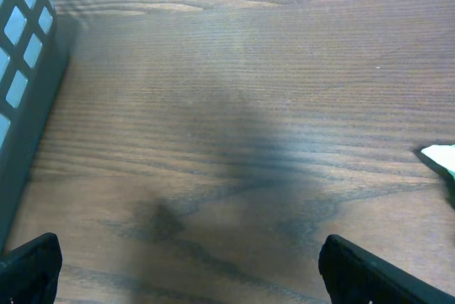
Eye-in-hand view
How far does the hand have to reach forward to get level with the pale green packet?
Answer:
approx. 8.7 centimetres
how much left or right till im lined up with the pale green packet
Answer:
right 16.5 centimetres
